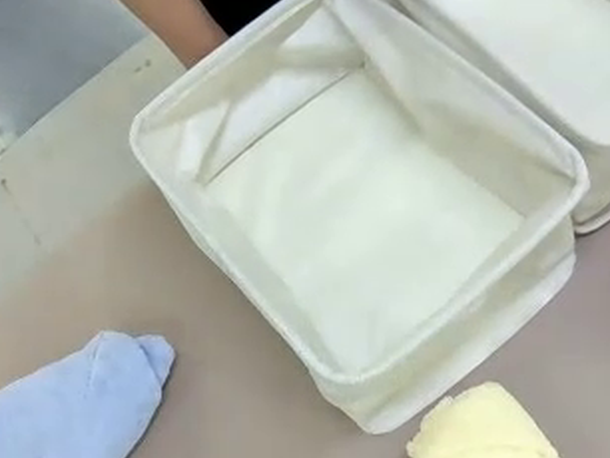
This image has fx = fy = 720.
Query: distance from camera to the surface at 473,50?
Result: Depth: 0.505 metres.
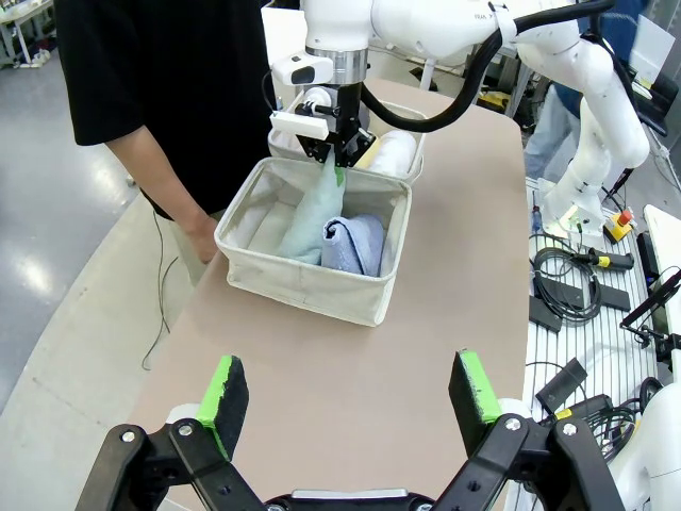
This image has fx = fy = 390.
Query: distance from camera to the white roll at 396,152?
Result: Depth: 0.746 metres.
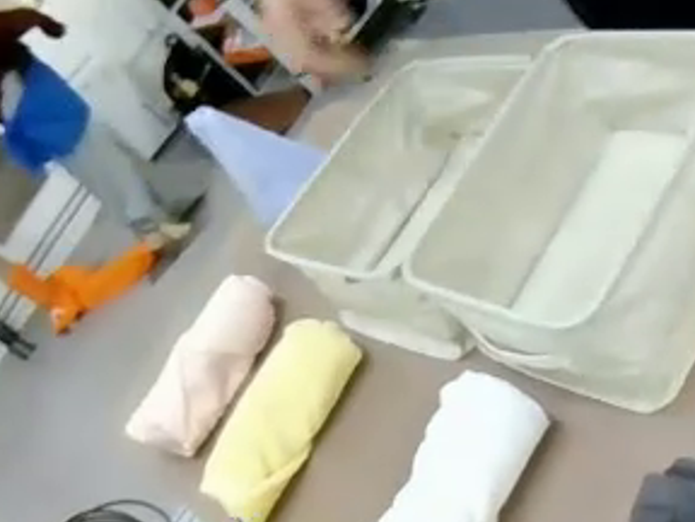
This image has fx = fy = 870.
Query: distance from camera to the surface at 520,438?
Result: Depth: 0.661 metres.
